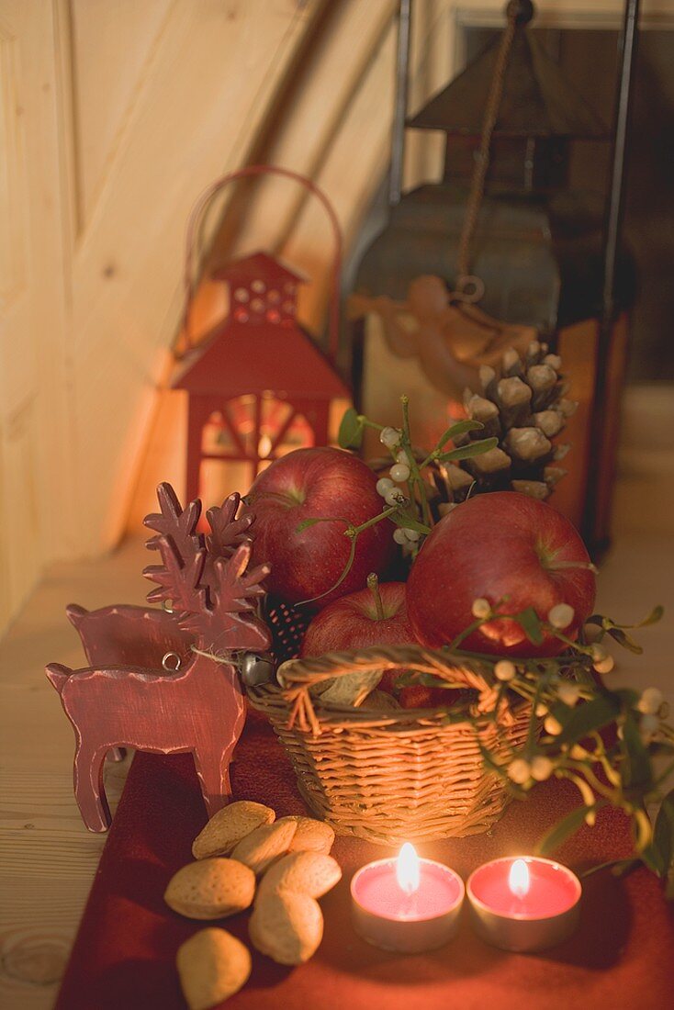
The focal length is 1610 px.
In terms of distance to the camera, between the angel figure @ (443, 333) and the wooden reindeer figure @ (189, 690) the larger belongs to the angel figure.
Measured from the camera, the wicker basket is 60.2 cm away.
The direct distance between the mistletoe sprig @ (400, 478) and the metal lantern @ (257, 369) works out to 26.1 cm.
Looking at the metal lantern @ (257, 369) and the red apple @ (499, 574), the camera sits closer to the red apple.
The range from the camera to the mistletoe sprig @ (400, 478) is 66.1 cm.
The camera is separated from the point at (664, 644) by 84.6 cm.
